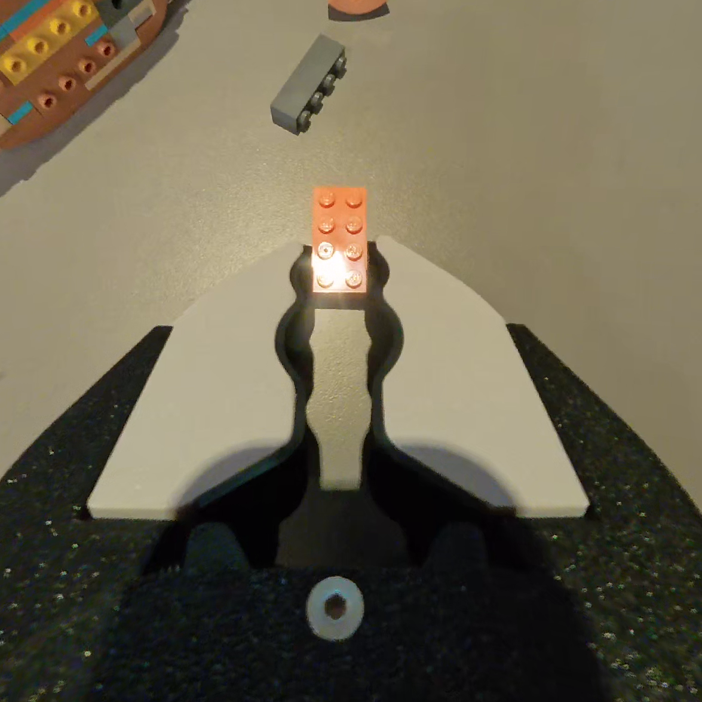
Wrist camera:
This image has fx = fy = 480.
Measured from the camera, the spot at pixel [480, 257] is 151 mm away.
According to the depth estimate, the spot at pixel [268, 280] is 106 mm from the camera.
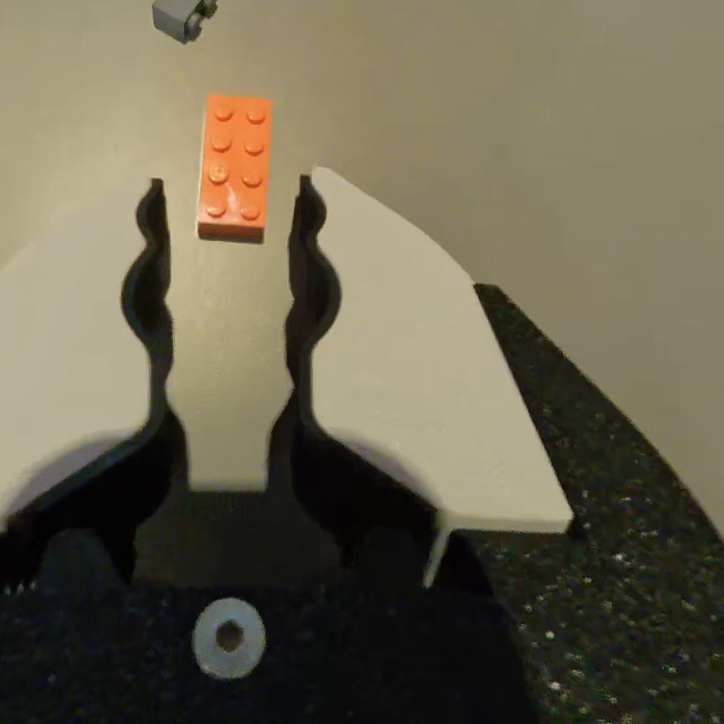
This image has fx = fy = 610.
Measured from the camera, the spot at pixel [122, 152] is 135 mm away.
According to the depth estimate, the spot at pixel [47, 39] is 130 mm from the camera.
